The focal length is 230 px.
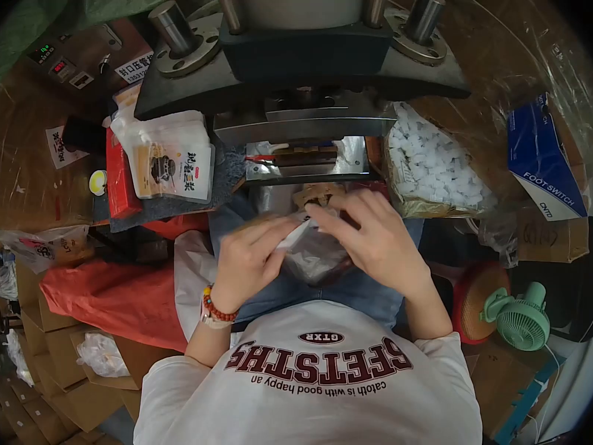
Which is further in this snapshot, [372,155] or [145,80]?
[372,155]

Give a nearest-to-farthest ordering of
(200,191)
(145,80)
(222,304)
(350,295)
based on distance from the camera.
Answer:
1. (145,80)
2. (222,304)
3. (200,191)
4. (350,295)

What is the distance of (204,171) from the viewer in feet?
1.234

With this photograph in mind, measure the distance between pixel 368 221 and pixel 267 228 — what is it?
4.48 inches

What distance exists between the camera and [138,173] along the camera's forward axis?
0.354 metres

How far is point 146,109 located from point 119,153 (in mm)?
355

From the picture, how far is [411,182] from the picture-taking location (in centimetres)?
35.6

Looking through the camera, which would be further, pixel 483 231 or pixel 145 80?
pixel 483 231

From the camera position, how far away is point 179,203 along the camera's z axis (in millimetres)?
394

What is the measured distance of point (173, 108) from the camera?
13.3 cm

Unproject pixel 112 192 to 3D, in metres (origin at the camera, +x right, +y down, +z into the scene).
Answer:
(-0.370, -0.065, 0.348)

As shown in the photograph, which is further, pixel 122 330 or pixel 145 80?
pixel 122 330

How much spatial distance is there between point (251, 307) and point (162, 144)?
398 millimetres

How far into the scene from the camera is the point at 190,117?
1.115 feet

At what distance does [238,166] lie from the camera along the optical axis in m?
0.395

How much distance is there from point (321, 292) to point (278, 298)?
106 millimetres

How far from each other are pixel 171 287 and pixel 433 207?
90.2cm

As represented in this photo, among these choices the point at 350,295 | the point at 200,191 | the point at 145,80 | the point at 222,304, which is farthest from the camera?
the point at 350,295

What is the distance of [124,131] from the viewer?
0.328 m

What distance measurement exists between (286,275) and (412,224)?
34.5 centimetres

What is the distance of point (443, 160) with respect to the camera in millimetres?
333

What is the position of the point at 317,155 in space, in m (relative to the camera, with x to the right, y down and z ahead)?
(0.034, -0.107, 0.357)

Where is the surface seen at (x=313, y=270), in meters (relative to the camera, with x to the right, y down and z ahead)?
(0.042, 0.119, 0.556)
